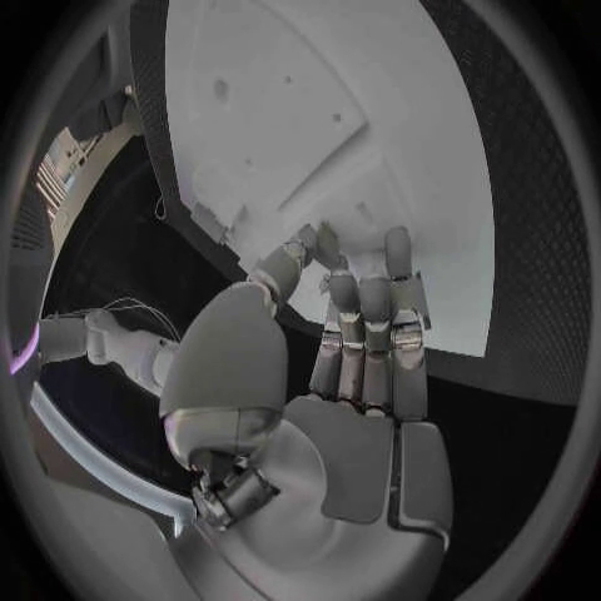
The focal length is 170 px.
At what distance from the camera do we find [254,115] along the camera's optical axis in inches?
3.34

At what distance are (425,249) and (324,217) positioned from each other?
3.19 inches

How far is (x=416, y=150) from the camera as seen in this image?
0.210 ft

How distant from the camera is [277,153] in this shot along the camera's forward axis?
0.337 ft

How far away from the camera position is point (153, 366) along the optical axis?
26.7cm

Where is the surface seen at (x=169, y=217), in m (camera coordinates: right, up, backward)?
(-0.449, 0.228, -0.444)

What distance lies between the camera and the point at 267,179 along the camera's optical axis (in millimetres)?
129

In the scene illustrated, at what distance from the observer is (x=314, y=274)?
22.6 centimetres

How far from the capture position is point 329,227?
0.443ft

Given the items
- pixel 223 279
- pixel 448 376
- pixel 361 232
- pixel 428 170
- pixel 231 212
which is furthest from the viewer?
pixel 223 279

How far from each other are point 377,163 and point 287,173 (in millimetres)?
66

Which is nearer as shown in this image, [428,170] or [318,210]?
[428,170]

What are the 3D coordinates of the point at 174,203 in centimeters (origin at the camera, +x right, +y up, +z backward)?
(-32.3, 19.8, -33.0)

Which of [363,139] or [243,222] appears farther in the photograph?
[243,222]

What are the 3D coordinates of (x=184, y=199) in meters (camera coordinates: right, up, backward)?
(-0.230, 0.160, -0.263)

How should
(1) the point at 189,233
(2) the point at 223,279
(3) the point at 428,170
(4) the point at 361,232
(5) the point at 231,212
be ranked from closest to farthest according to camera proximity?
(3) the point at 428,170
(4) the point at 361,232
(5) the point at 231,212
(1) the point at 189,233
(2) the point at 223,279

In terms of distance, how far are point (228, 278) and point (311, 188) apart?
64.8cm

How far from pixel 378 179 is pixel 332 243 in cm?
5.6

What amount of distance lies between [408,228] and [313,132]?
3.01 inches

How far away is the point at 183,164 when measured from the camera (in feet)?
0.56

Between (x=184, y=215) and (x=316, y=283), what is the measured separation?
0.39 m

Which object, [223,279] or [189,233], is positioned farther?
[223,279]

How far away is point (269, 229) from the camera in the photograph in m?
0.20
